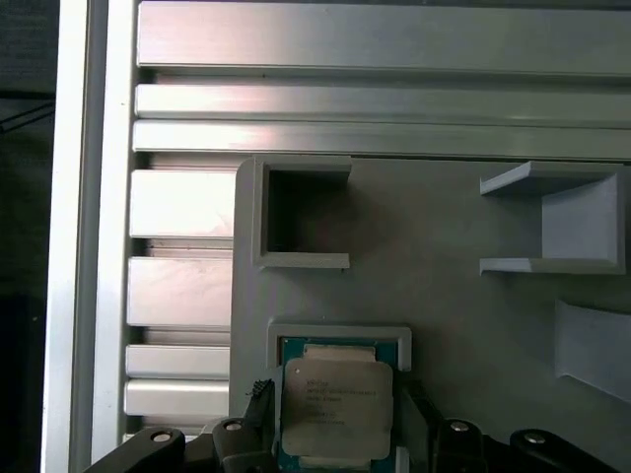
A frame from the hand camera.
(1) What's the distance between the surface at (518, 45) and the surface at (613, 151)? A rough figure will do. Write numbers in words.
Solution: Seven centimetres.
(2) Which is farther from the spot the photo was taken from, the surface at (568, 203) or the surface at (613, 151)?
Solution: The surface at (613, 151).
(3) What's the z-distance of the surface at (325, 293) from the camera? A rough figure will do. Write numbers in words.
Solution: Seventeen centimetres.
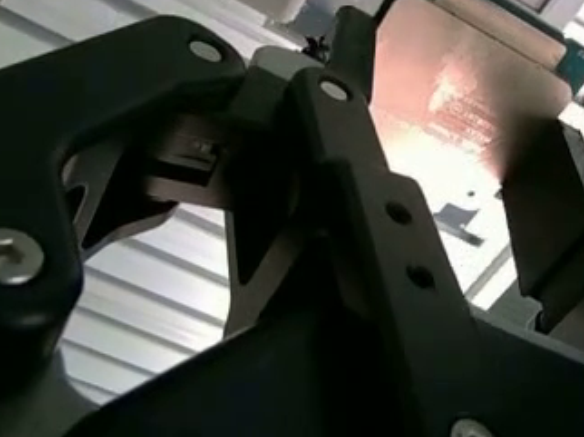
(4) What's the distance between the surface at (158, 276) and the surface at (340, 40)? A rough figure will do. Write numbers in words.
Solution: Forty-one centimetres.
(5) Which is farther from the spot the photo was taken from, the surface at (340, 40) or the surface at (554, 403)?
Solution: The surface at (340, 40).
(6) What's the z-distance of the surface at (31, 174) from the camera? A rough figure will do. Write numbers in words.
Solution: Eight centimetres.
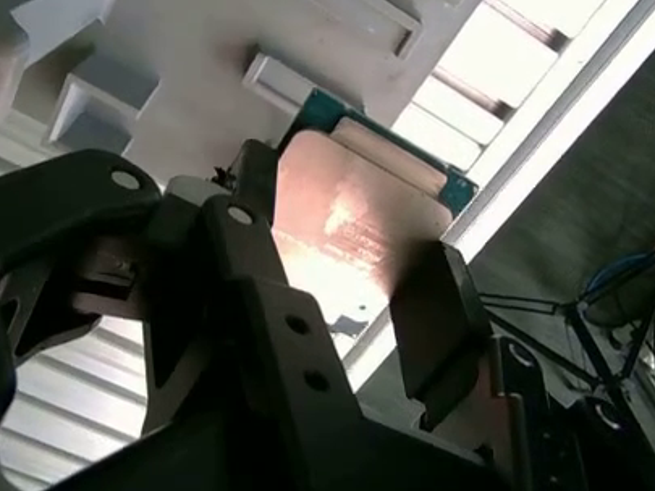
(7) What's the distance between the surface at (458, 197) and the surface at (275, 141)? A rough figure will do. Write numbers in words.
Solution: Nineteen centimetres.
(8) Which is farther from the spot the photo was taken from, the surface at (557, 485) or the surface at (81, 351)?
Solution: The surface at (81, 351).
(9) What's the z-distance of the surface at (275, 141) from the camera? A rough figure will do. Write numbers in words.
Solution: Thirty-two centimetres.
